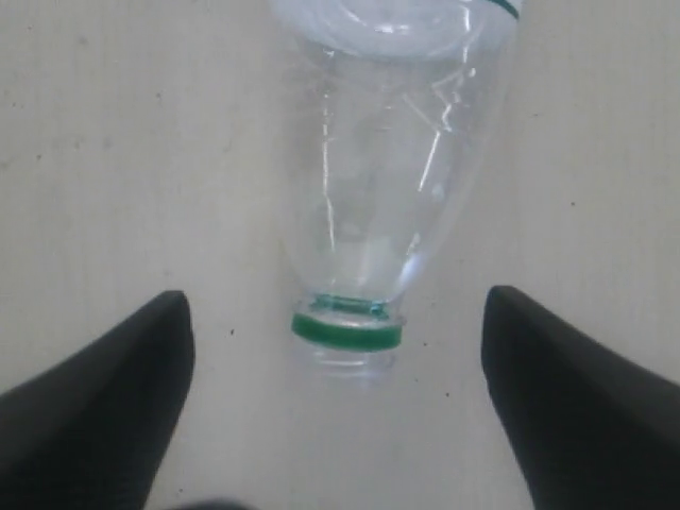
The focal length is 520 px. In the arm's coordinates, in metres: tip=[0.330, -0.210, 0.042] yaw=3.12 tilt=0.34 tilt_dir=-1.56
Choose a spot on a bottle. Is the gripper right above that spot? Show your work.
Bottle: pixel (393, 84)
Going straight down, the gripper lands at: (345, 321)
Offset right in the image ≈ 0.016 m
Offset up in the image ≈ 0.081 m
Image right, in the arm's axes = (cos(yaw), sin(yaw)) = (cos(3.12), sin(3.12)) = (-1.000, 0.022)
Image up, in the arm's axes = (-sin(yaw), cos(yaw)) = (-0.022, -1.000)
Move = offset right × image right + offset up × image up = 0.016 × (-1.000, 0.022) + 0.081 × (-0.022, -1.000) = (-0.018, -0.081) m
Target = tip + move = (0.330, -0.210) + (-0.018, -0.081) = (0.312, -0.291) m
Distance to move = √((-0.018)² + (-0.081)²) = 0.083 m
Lined up (within 0.02 m)? 0.083 ≥ 0.02, so no
